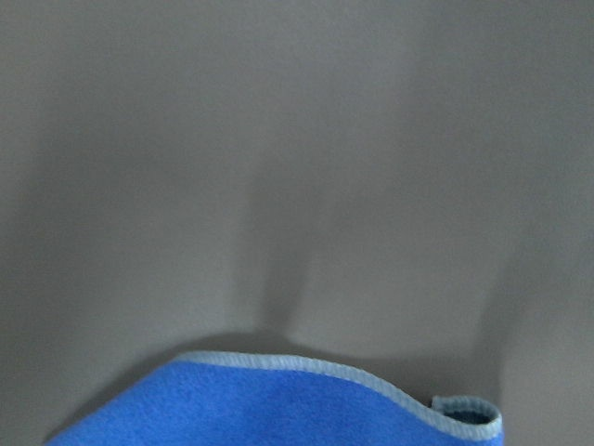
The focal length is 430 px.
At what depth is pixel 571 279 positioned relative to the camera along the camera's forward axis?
17.4 cm

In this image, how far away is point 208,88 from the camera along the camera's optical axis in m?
0.178

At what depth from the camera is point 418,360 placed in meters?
0.182

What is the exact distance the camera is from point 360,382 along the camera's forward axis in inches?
6.92

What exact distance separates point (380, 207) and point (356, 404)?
8.2cm

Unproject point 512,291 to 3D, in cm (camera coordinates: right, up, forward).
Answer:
(8.8, -2.9, 17.7)

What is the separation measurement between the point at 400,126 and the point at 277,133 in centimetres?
5.0

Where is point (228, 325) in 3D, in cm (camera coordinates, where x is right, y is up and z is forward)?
(-3.0, -4.5, 18.7)

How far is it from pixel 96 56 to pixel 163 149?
1.87 inches

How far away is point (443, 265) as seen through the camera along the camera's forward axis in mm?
178

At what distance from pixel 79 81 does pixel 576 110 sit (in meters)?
0.203

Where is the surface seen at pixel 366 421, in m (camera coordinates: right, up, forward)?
(0.028, -0.082, 0.177)

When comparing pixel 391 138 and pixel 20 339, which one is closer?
pixel 391 138

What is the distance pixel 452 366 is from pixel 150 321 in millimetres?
132

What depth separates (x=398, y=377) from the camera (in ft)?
0.602

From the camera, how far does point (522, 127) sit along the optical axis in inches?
6.69

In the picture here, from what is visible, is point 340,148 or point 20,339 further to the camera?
point 20,339

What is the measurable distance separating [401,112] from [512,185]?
53 millimetres

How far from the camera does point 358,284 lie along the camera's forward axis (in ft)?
0.594

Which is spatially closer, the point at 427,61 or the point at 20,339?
the point at 427,61

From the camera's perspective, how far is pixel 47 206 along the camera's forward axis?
188mm
